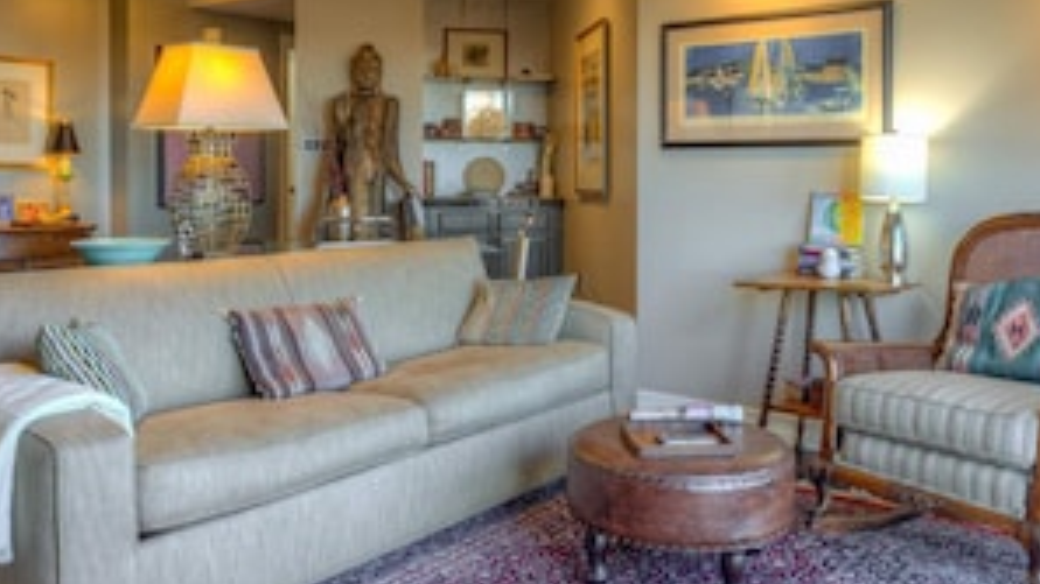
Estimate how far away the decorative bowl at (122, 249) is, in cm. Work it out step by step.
Endpoints: (74, 250), (171, 250)
Actual span ≈ 33.5 cm
Apparent span = 171 − 74 = 97 px
Focal length ≈ 910 px
Distance = focal length × actual span ÷ apparent span = 910 × 33.5 ÷ 97 = 314.3 cm
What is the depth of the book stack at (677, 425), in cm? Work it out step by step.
Endpoints: (624, 425), (744, 425)
Actual span ≈ 34.0 cm
Apparent span = 744 − 624 = 120 px
Distance = focal length × actual span ÷ apparent span = 910 × 34.0 ÷ 120 = 257.8 cm
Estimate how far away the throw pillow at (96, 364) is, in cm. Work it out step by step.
Endpoints: (35, 343), (142, 399)
Actual span ≈ 31.9 cm
Apparent span = √((142 − 35)² + (399 − 343)²) = 121 px
Distance = focal length × actual span ÷ apparent span = 910 × 31.9 ÷ 121 = 239.9 cm
